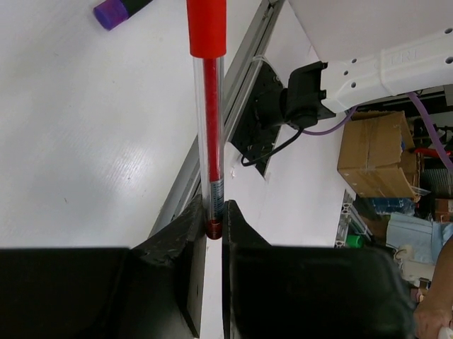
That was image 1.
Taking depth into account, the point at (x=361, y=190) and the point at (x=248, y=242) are 90 cm apart.
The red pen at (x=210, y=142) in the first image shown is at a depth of 10 cm.
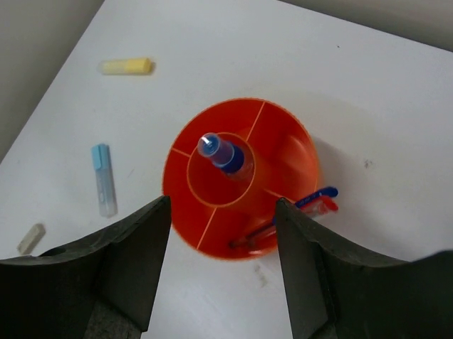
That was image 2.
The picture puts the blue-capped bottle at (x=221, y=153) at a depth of 19 cm.
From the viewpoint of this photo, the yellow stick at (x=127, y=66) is 46 cm away.
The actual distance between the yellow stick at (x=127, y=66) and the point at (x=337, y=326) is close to 48 cm.
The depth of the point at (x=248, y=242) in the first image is 9 cm.
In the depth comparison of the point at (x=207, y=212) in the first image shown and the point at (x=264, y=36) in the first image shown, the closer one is the point at (x=207, y=212) in the first image shown.
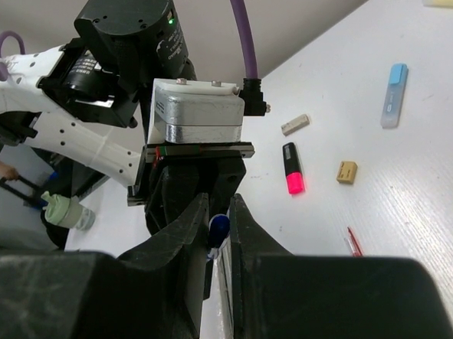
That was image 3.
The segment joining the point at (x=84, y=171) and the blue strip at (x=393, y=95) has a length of 105 cm.
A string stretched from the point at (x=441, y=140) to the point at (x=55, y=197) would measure 93 cm.
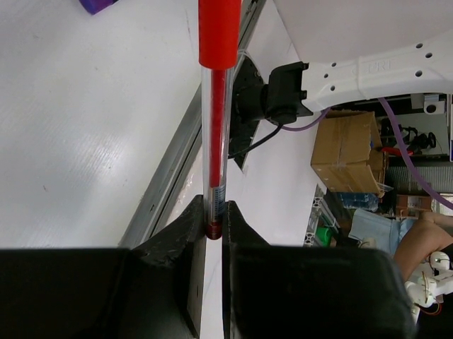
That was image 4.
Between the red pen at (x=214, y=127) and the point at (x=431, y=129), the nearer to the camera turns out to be the red pen at (x=214, y=127).
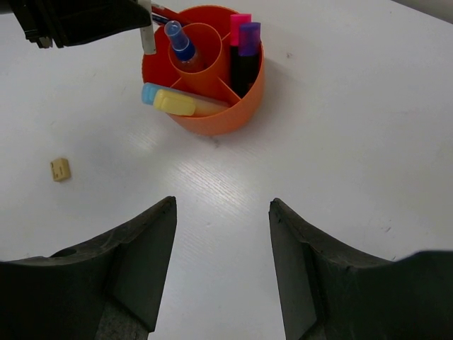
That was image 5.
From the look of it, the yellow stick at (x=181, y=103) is 30 cm from the camera.
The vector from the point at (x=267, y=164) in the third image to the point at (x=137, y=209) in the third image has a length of 41 cm.
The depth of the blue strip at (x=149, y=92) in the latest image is 30 cm.
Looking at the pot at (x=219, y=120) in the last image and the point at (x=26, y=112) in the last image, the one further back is the point at (x=26, y=112) in the last image.
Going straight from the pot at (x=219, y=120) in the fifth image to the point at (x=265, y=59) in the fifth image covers 15 cm.
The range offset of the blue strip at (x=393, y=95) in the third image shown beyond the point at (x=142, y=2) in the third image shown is 27 cm.
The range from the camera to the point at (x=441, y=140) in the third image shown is 40 cm.
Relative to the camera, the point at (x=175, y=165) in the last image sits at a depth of 41 cm.
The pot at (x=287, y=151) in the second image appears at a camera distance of 30 cm.
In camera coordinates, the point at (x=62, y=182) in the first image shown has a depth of 28 cm.
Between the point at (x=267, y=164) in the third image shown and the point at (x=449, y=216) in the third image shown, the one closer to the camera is the point at (x=449, y=216) in the third image shown.
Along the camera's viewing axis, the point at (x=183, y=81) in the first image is 40 cm out.
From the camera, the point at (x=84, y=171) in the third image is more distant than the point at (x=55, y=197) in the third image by 26 cm.
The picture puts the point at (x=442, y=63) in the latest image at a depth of 38 cm.
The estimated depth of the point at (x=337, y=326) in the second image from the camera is 7 cm.
